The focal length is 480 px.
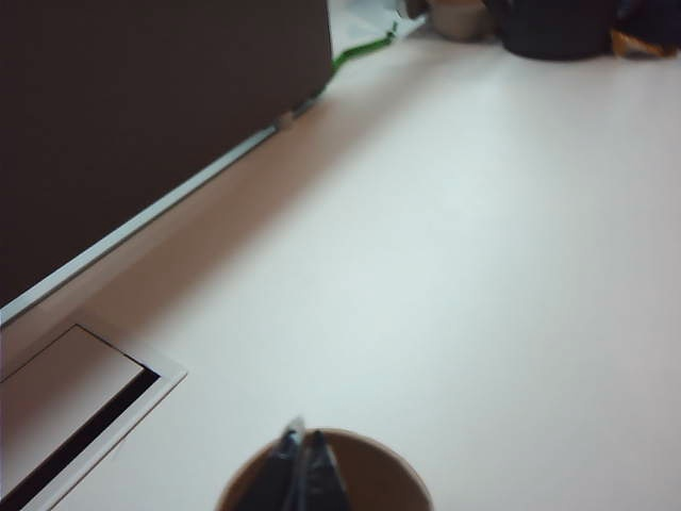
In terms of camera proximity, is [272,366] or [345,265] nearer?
[272,366]

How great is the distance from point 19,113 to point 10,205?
6.2cm

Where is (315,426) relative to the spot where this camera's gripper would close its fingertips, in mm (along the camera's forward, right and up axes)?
(194, -11, -63)

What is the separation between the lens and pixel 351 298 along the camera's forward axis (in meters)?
0.36

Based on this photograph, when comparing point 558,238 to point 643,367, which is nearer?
point 643,367

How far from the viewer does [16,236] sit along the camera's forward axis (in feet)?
1.12

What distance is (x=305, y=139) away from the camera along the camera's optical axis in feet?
1.79

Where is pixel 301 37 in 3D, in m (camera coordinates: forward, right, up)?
(0.529, -0.052, 0.239)

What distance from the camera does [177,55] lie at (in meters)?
0.40

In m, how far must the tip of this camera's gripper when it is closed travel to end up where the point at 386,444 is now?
0.20

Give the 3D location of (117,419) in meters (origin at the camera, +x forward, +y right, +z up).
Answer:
(0.302, -0.144, -0.101)

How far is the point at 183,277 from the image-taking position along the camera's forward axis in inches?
15.48

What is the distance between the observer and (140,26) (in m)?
0.36

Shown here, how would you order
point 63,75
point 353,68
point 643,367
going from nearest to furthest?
point 643,367 → point 63,75 → point 353,68

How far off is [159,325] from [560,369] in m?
0.28

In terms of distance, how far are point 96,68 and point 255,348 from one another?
0.755ft

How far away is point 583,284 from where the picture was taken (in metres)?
0.36

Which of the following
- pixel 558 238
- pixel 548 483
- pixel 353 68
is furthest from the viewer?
pixel 353 68

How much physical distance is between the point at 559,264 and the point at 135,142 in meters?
0.35

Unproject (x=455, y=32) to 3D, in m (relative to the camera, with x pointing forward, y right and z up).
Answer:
(0.725, 0.159, 0.335)

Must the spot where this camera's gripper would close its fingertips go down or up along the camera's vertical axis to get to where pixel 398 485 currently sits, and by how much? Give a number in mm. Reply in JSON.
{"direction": "down", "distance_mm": 47}

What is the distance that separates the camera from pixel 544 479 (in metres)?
0.26

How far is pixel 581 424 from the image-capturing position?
0.28 metres

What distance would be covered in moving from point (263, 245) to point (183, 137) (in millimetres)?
124

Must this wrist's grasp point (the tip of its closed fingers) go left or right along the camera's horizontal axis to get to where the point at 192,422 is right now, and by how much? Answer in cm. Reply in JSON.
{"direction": "left", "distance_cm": 8.7}

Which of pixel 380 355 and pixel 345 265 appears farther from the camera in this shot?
pixel 345 265

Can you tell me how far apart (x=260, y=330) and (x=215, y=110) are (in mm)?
229
